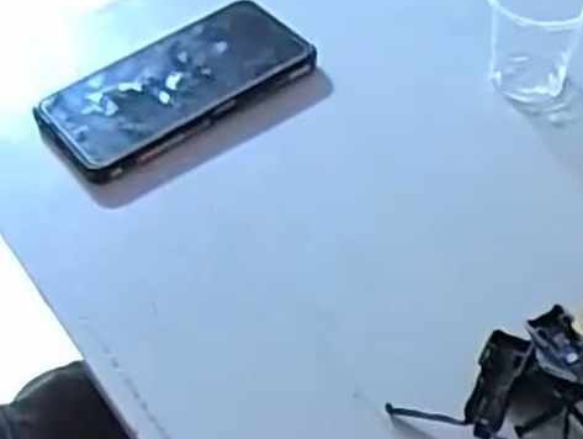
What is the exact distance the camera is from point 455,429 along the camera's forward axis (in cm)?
43.3

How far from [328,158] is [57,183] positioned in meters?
0.162

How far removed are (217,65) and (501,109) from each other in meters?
0.177

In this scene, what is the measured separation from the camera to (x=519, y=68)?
0.603m

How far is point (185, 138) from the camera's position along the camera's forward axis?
55.8cm

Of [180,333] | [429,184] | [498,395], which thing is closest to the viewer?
[498,395]

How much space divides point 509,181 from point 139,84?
0.766 ft

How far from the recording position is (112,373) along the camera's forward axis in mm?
461

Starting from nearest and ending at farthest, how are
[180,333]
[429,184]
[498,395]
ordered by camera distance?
1. [498,395]
2. [180,333]
3. [429,184]

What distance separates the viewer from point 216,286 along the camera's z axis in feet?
1.719

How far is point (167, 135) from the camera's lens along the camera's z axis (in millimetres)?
556

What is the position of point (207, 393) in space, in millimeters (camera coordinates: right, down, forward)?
(-45, 94, 509)

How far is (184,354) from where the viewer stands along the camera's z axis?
1.666 feet

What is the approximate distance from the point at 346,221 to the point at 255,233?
55 millimetres

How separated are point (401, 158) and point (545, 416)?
198mm

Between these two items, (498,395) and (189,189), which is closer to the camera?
(498,395)

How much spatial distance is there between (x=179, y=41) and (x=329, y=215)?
0.163 meters

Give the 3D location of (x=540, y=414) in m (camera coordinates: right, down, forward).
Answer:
(0.111, 0.087, 0.430)

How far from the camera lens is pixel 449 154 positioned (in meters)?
0.573

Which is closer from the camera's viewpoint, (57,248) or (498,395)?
(498,395)

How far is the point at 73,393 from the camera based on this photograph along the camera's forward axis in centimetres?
58.4

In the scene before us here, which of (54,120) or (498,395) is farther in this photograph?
(54,120)

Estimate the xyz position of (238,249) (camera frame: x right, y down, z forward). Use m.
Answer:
(-0.030, 0.017, 0.535)
